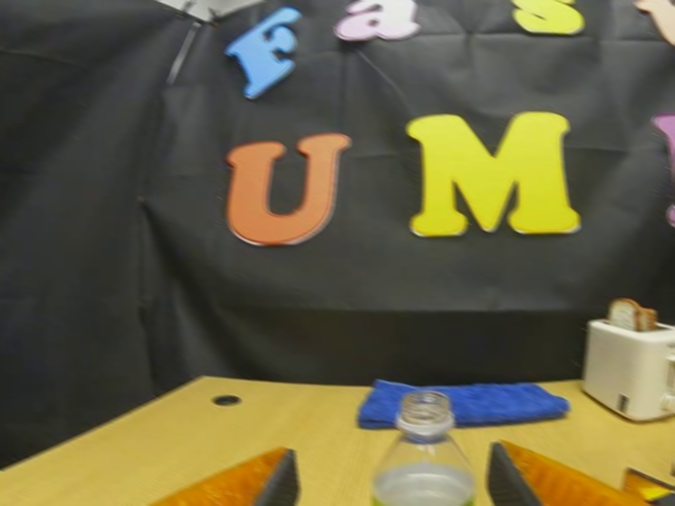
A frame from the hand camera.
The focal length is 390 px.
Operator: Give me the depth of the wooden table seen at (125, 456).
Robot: 0.391 m.
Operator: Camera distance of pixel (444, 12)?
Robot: 0.816 m.
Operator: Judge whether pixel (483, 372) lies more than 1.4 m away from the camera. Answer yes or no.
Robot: No.
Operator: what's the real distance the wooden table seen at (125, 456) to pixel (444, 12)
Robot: 1.245 m.
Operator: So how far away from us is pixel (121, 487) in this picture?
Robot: 0.313 m.
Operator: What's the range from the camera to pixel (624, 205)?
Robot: 0.608 m.
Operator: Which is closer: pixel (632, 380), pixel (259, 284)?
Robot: Pixel (632, 380).
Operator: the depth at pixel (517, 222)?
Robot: 0.669 m.
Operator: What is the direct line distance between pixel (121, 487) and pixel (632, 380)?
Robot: 0.700 m.
